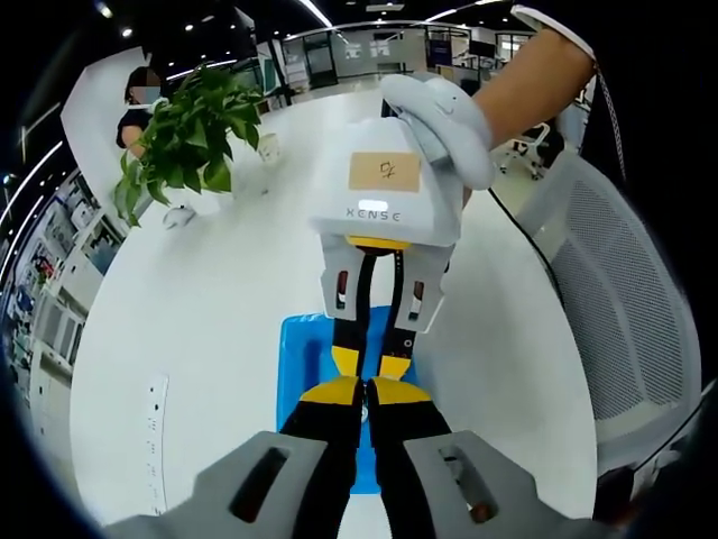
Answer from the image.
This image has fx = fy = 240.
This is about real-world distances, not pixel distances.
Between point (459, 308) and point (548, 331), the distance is 0.126 metres.
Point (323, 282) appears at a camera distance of 0.161 metres.
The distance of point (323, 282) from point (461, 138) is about 0.123 metres.
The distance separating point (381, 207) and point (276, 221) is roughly 0.378 metres.
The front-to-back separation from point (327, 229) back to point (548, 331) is 0.130 metres.
